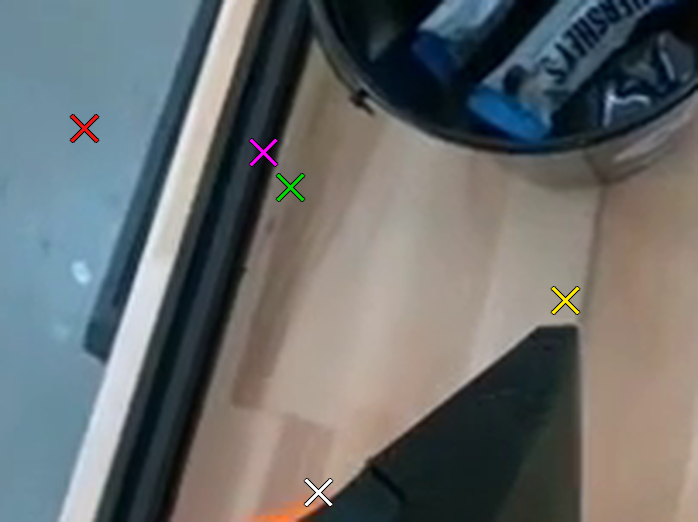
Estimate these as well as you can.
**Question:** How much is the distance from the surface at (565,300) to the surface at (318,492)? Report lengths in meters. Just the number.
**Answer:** 0.117

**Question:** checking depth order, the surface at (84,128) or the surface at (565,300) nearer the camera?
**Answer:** surface at (565,300)

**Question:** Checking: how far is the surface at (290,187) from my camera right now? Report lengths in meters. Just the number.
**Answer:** 0.463

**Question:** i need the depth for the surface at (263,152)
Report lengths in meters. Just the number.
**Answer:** 0.461

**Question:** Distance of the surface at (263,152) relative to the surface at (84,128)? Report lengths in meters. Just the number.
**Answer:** 1.061

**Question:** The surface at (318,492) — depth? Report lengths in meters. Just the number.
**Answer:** 0.438

